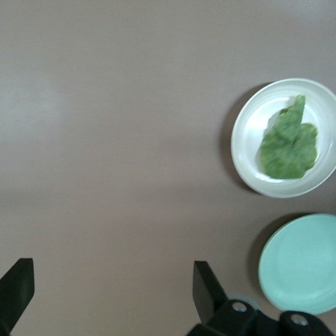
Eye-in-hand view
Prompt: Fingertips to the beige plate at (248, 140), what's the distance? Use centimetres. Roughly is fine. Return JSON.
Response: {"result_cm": 39}

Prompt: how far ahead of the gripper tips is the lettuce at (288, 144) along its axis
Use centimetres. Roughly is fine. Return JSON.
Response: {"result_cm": 30}

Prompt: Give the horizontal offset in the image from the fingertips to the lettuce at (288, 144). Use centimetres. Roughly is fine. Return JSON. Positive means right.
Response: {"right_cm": 28}

